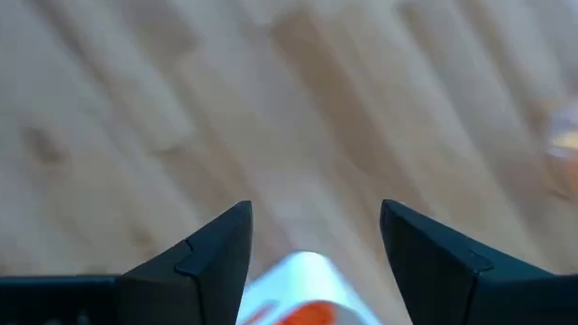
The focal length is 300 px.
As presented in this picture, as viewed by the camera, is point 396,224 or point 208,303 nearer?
point 208,303

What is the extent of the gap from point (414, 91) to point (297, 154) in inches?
4.15

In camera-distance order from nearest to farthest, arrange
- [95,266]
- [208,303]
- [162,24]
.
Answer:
[208,303], [162,24], [95,266]

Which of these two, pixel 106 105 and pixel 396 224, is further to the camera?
pixel 106 105

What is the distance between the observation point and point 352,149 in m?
0.245

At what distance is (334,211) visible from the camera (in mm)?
253

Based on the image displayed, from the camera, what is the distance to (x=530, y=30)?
0.234 metres

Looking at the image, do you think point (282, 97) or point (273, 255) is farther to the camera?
point (273, 255)

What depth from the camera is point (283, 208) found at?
0.251 m

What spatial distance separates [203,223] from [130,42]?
150 millimetres

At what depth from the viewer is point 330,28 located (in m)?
0.229

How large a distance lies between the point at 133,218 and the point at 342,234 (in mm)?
173

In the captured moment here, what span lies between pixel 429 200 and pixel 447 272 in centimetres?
20.6

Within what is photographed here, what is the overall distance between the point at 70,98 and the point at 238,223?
220 mm

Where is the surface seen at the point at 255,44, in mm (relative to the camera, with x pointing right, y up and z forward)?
(-25, 89, 229)

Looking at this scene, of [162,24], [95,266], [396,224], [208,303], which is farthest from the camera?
[95,266]

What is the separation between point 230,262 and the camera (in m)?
0.080

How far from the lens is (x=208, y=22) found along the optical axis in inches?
8.85

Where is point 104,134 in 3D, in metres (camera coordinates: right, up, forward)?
(-0.144, 0.022, 0.236)

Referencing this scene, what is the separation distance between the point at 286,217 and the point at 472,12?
0.711 ft

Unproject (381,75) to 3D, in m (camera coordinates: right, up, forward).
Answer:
(0.072, 0.068, 0.236)

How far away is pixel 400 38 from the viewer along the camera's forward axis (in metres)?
0.232

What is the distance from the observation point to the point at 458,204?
0.257 metres
